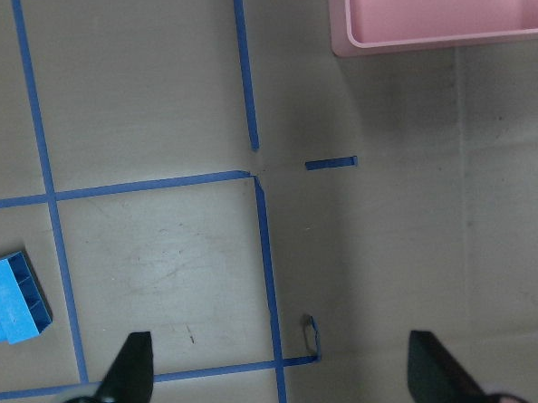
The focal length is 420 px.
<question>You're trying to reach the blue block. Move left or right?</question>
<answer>Left!</answer>
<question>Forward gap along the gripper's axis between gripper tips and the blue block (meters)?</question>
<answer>Still 0.297 m.</answer>
